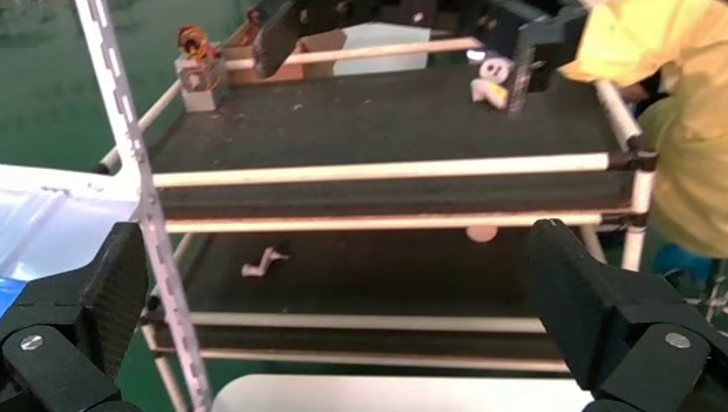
Give the pixel coordinates of a dark cart.
(375,120)
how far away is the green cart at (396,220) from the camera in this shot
The camera can't see the green cart from here.
